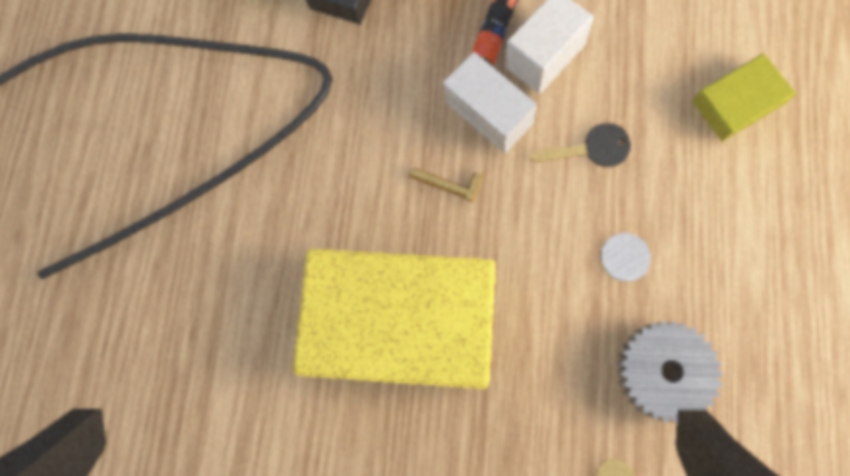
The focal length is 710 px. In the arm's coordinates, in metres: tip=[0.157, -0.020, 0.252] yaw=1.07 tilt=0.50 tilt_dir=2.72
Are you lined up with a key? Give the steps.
Key: pixel (593, 146)
Spot straight below the gripper: (456, 384)
Gap right in the picture ~ 0.075 m
Gap up in the picture ~ 0.125 m
Picture right, in the arm's axes = (cos(yaw), sin(yaw)) = (cos(1.07), sin(1.07)) = (0.480, 0.877)
Picture up, in the arm's axes = (-sin(yaw), cos(yaw)) = (-0.877, 0.480)
Move = gap right * picture right + gap up * picture up = 0.075 * (0.480, 0.877) + 0.125 * (-0.877, 0.480) = (-0.074, 0.126) m
Goal = tip + move = (0.157, -0.020) + (-0.074, 0.126) = (0.083, 0.106) m
Length of the move = sqrt((-0.074)**2 + 0.126**2) = 0.146 m
Lined up (within 0.02 m)? 0.146 >= 0.02, so no
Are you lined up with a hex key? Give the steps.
Hex key: pixel (450, 184)
Spot straight below the gripper: (456, 384)
Gap right in the picture ~ -0.003 m
Gap up in the picture ~ 0.103 m
Picture right, in the arm's axes = (cos(yaw), sin(yaw)) = (cos(1.07), sin(1.07)) = (0.480, 0.877)
Picture up, in the arm's axes = (-sin(yaw), cos(yaw)) = (-0.877, 0.480)
Move = gap right * picture right + gap up * picture up = -0.003 * (0.480, 0.877) + 0.103 * (-0.877, 0.480) = (-0.092, 0.047) m
Goal = tip + move = (0.157, -0.020) + (-0.092, 0.047) = (0.065, 0.027) m
Length of the move = sqrt((-0.092)**2 + 0.047**2) = 0.103 m
Lined up (within 0.02 m)? 0.103 >= 0.02, so no
